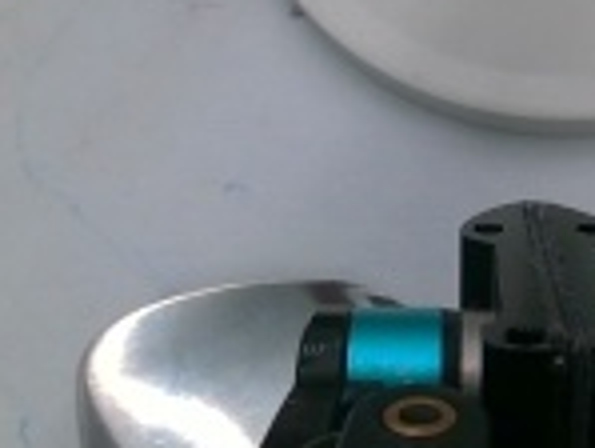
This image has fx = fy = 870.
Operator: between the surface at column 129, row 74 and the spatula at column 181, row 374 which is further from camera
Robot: surface at column 129, row 74
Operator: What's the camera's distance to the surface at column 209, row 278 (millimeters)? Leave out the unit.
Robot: 266
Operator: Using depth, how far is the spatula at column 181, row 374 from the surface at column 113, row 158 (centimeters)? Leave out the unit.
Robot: 8.5
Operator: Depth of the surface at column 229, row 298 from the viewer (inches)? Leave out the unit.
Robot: 9.4
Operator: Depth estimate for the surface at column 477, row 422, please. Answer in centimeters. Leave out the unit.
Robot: 6.5
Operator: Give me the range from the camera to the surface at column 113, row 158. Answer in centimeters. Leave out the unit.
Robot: 28.6
